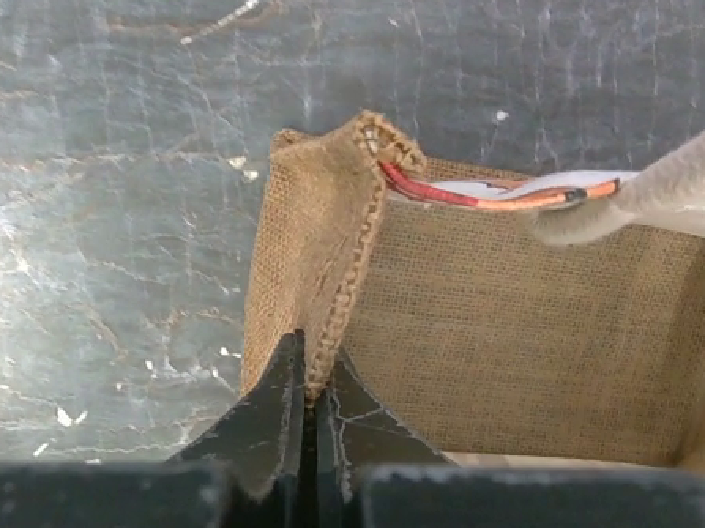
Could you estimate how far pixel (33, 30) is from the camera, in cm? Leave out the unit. 22.2
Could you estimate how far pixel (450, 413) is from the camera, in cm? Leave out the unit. 28.6
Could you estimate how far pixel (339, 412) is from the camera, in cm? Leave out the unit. 9.5
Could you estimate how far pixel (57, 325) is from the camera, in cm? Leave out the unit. 24.1
